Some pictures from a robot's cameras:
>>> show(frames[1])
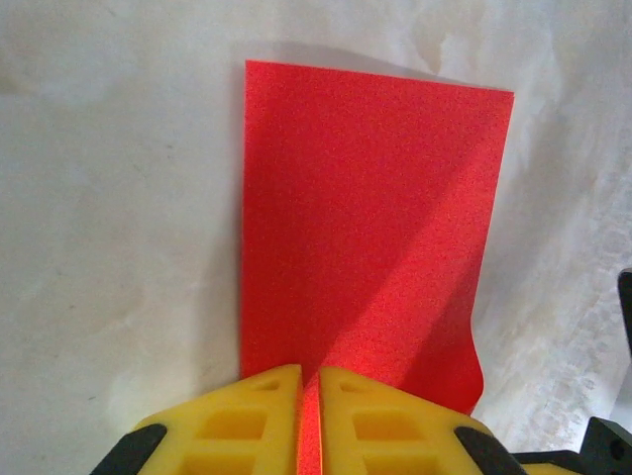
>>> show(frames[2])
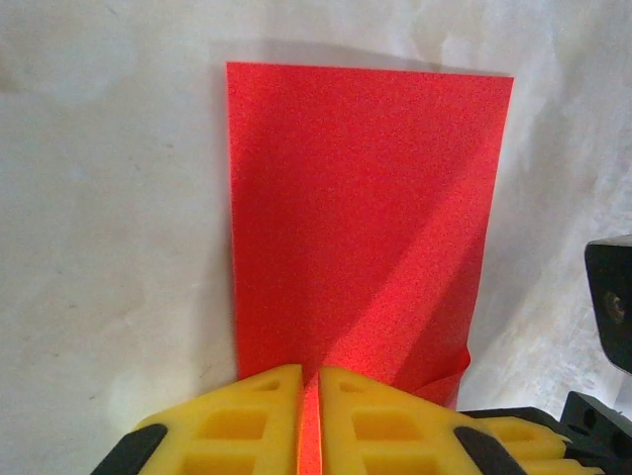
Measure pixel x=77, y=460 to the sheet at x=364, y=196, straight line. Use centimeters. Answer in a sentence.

Going straight from pixel x=77, y=460 to the sheet at x=364, y=196 covers 7.3 cm.

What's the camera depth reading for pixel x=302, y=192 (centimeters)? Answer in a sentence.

The estimated depth of pixel x=302, y=192 from the camera is 7.9 cm.

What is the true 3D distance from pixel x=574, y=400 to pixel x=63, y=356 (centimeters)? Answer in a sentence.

distance from pixel x=574, y=400 to pixel x=63, y=356 is roughly 17.0 cm

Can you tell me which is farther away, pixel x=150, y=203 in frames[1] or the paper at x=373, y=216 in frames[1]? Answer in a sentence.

For pixel x=150, y=203 in frames[1] versus the paper at x=373, y=216 in frames[1], the deeper object is the paper at x=373, y=216 in frames[1].

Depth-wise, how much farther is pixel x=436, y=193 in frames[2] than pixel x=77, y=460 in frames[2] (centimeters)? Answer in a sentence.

The extra depth of pixel x=436, y=193 in frames[2] over pixel x=77, y=460 in frames[2] is 4.6 cm.

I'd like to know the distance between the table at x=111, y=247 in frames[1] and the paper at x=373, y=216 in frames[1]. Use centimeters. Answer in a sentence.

A straight line from the table at x=111, y=247 in frames[1] to the paper at x=373, y=216 in frames[1] would be 5.8 cm long.

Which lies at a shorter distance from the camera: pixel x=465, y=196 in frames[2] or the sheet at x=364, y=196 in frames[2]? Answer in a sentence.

Of the two, pixel x=465, y=196 in frames[2] and the sheet at x=364, y=196 in frames[2], the one nearest the camera is the sheet at x=364, y=196 in frames[2].

